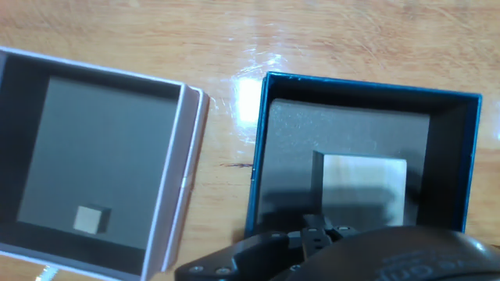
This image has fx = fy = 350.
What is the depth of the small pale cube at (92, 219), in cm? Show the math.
Actual size: about 2.6 cm
Edges: (76, 216), (107, 223)
Size in pixels = sqrt((107 - 76)^2 + (223 - 216)^2) = 32 px
Depth = focal length * actual size / size in pixels = 350 * 2.6 / 32 = 28.4 cm
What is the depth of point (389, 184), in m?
0.25
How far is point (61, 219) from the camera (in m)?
0.32
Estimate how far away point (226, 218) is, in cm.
32.1
